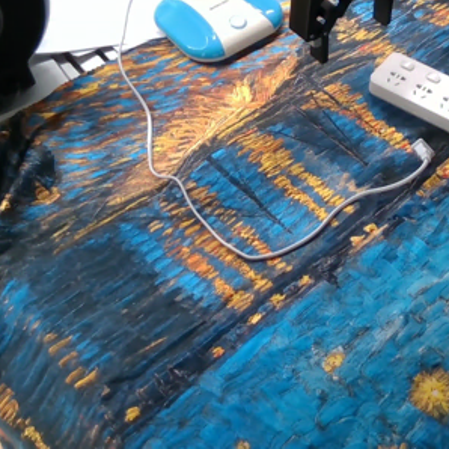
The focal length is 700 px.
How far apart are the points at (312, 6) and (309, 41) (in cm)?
6.0
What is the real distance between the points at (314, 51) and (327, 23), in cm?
3.9
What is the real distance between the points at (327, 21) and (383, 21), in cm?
10.1
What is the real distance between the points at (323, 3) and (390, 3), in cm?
9.3
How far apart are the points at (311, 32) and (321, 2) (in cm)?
3.4
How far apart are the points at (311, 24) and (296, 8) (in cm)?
2.1
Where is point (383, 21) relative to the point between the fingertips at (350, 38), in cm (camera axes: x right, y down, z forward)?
3.6, -2.1, 1.3
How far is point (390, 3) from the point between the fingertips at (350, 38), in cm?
5.6
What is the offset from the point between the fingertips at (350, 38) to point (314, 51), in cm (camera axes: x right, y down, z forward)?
-3.8, 2.1, -3.7
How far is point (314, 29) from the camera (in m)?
0.67
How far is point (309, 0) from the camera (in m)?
0.64
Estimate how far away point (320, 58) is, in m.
0.72
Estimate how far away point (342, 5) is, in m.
0.67
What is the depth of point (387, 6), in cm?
73.8
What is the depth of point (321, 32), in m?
0.68
